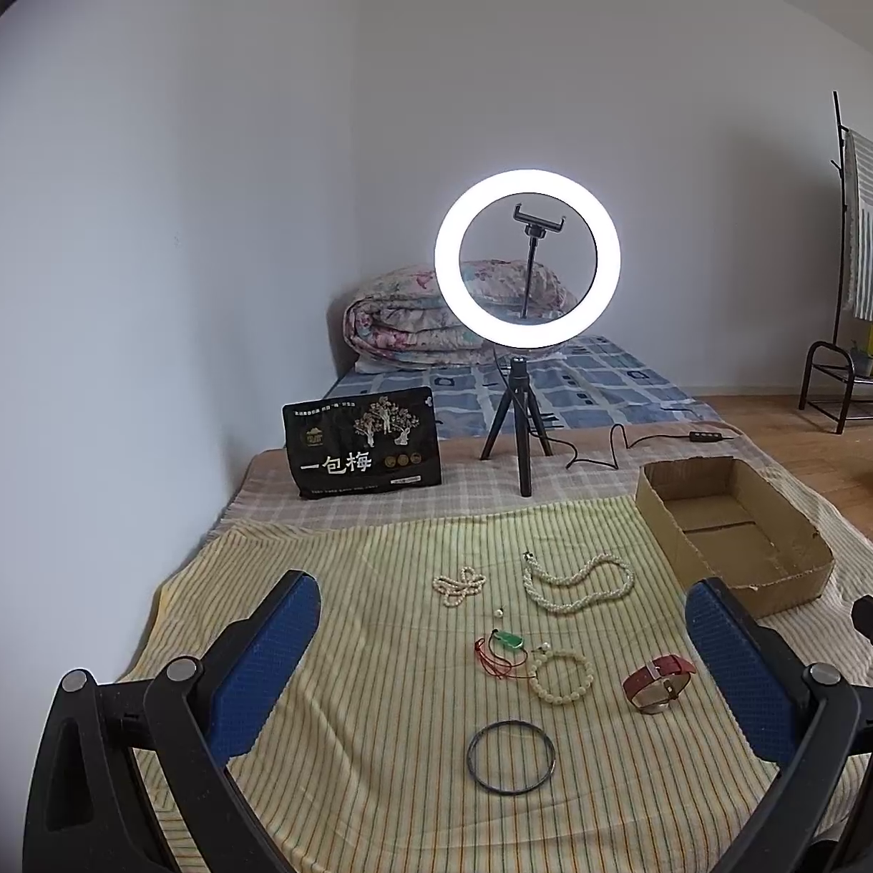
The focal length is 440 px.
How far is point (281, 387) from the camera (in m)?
0.883
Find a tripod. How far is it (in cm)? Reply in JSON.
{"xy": [519, 392], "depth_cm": 65.6}
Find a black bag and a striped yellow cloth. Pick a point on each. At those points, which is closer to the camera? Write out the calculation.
Black bag: pixel (363, 444), depth ≈ 63.9 cm
Striped yellow cloth: pixel (355, 776), depth ≈ 26.4 cm
Compare the depths: 26.4 < 63.9
Closer to the camera: striped yellow cloth
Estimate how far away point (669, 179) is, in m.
1.575
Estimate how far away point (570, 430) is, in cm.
84.6
